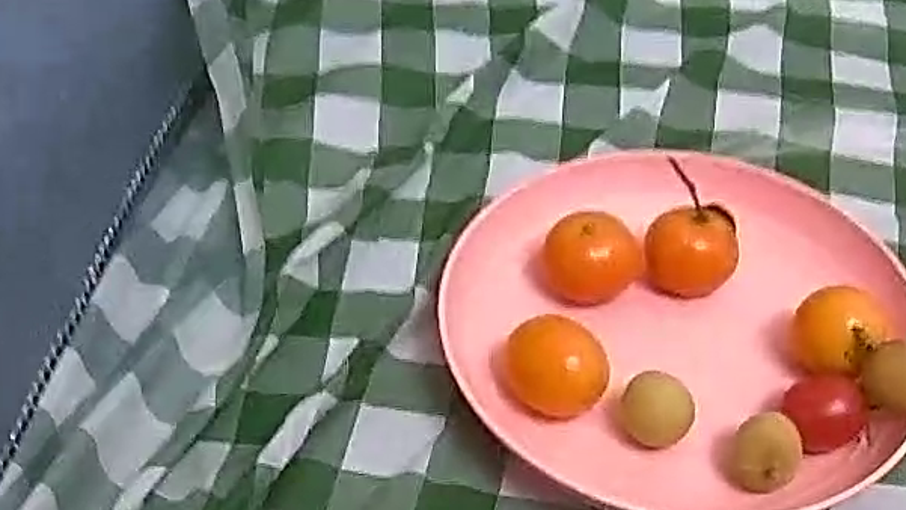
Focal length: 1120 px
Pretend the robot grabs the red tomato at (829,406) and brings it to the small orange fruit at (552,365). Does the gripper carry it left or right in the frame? left
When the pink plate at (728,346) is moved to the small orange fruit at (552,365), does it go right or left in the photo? left
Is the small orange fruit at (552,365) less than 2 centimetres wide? no
